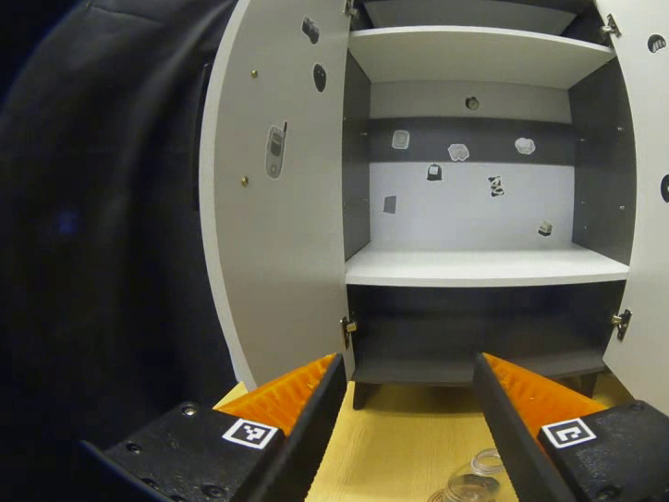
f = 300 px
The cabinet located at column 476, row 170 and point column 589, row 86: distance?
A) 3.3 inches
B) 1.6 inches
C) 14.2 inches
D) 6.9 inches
C) 14.2 inches
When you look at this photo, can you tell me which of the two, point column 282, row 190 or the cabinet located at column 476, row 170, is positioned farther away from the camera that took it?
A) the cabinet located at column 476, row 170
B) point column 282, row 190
A) the cabinet located at column 476, row 170
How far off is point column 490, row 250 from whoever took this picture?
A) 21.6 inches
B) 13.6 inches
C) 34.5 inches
A) 21.6 inches
